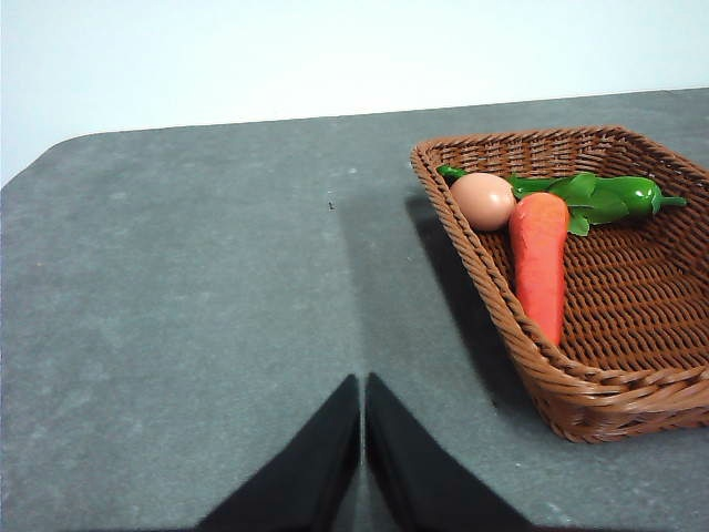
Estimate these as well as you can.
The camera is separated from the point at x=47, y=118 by 26.1 inches.
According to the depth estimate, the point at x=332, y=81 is 27.2 inches from the camera.
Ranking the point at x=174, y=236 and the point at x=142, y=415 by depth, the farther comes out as the point at x=174, y=236.
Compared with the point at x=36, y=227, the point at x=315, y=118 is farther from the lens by 9.9 inches.
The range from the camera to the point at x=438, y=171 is 16.6 inches.
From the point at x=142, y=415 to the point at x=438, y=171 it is 11.2 inches.
